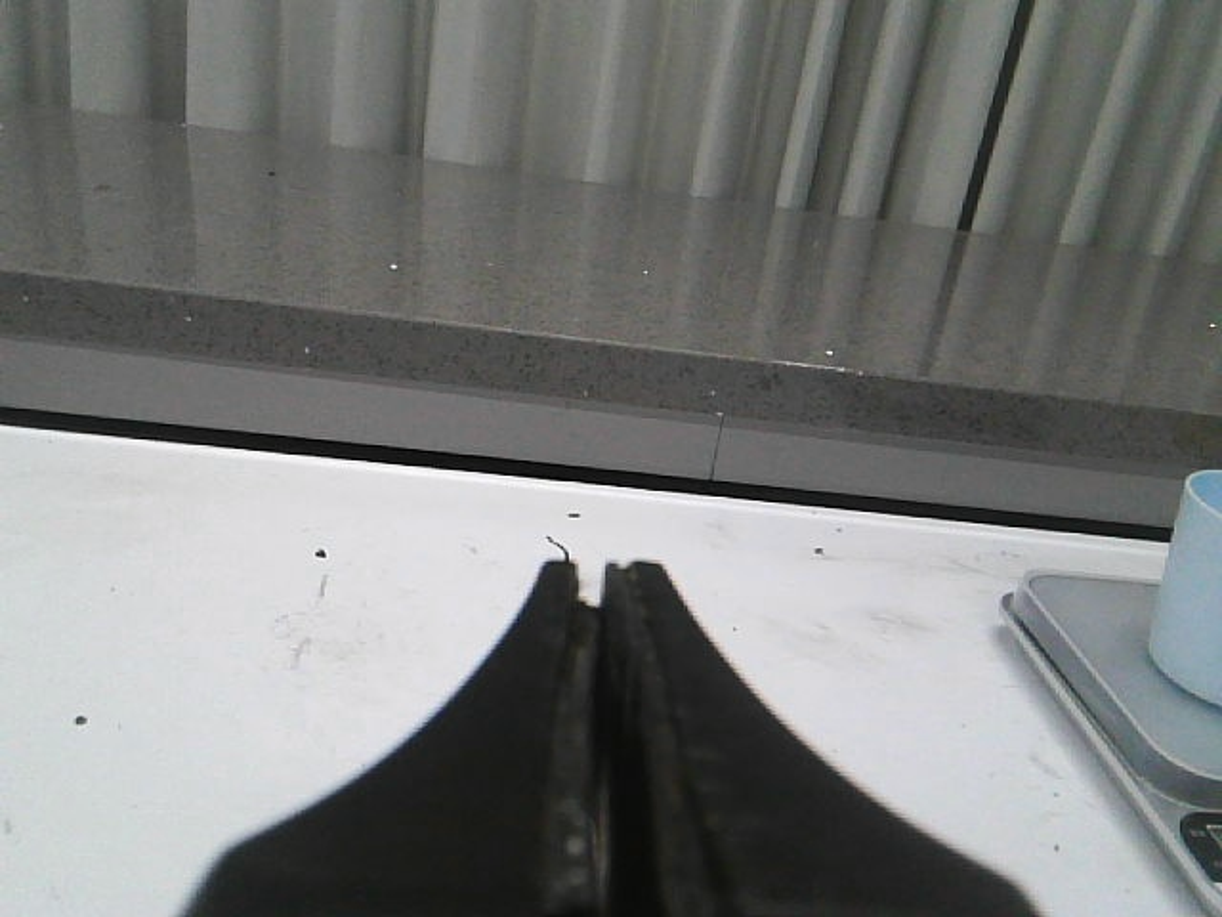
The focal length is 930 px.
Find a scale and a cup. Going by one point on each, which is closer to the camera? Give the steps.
Scale: at (1079, 629), depth ≈ 44.0 cm
Cup: at (1186, 635), depth ≈ 39.7 cm
Comparison: 39.7 < 44.0
Closer: cup
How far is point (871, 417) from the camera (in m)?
0.587
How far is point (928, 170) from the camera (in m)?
1.107
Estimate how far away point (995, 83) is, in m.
1.073
